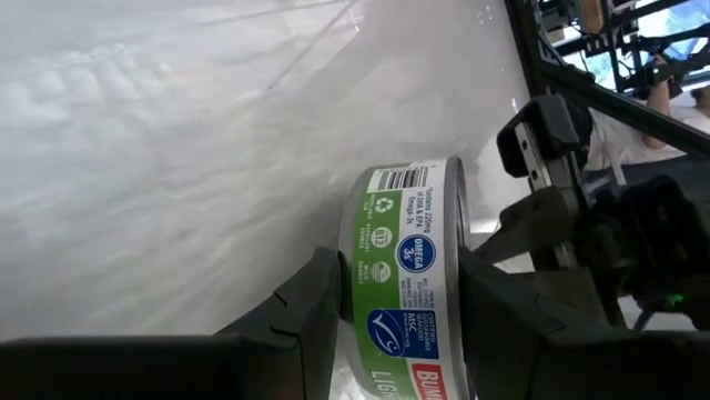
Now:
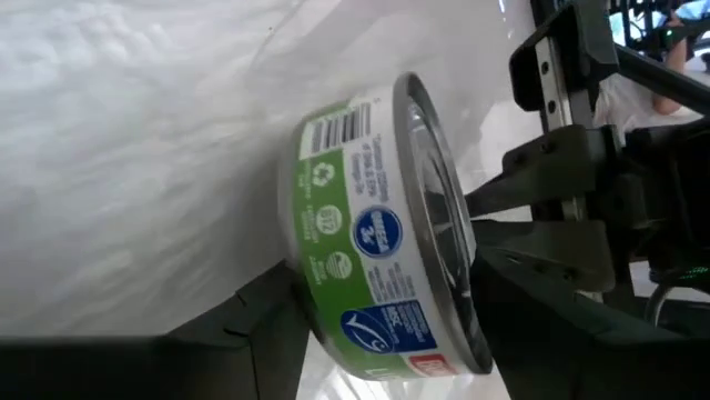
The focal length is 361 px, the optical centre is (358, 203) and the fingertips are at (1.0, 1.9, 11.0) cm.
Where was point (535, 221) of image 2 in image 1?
[536, 270]
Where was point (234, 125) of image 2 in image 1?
[237, 175]
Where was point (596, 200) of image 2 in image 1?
[581, 247]
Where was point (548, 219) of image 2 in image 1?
[547, 267]
